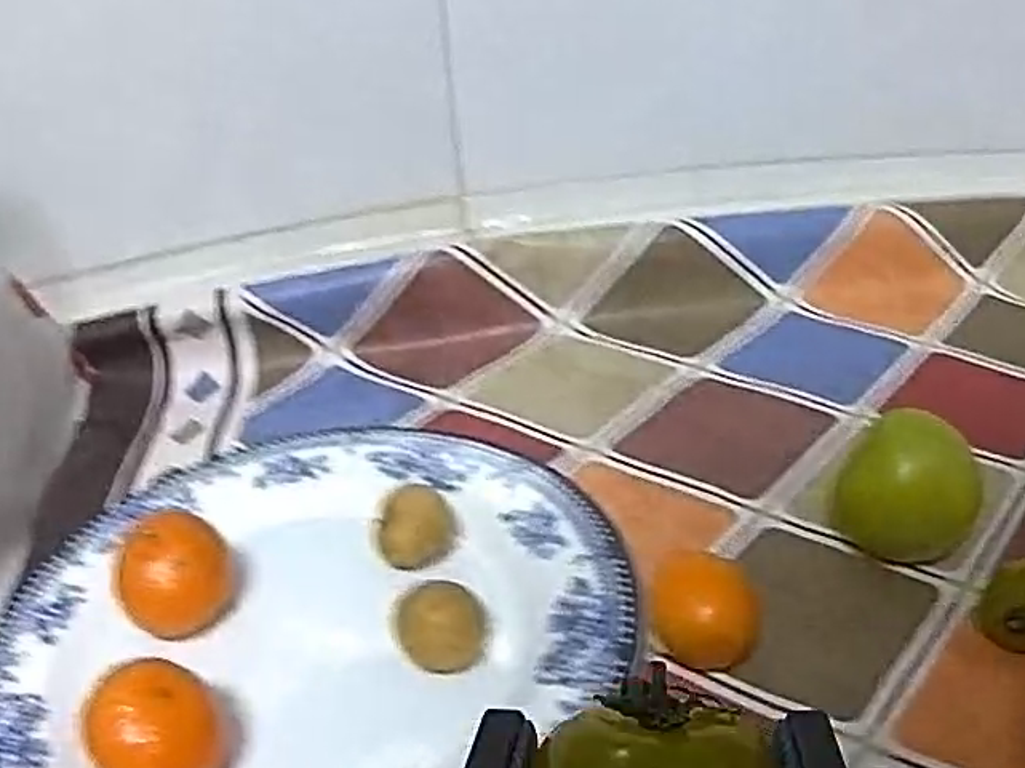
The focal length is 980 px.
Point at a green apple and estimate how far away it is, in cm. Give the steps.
Pixel: (909, 487)
Opposite edges: (876, 558), (944, 421)
Size in the image = sqrt((944 - 876)^2 + (558 - 421)^2) = 153 px
True size ≈ 4.9 cm
Depth = focal length * true size / size in the image = 980 * 4.9 / 153 = 31.4 cm
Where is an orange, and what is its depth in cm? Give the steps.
Pixel: (705, 612)
Opposite edges: (705, 551), (705, 674)
Size in the image = 674 - 551 = 123 px
True size ≈ 3.6 cm
Depth = focal length * true size / size in the image = 980 * 3.6 / 123 = 28.7 cm
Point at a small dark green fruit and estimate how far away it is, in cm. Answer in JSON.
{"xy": [1021, 607], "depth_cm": 27.4}
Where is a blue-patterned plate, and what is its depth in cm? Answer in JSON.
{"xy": [578, 532], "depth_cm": 32.1}
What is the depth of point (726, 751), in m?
0.109
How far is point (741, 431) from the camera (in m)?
0.390
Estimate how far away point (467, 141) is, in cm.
44.1
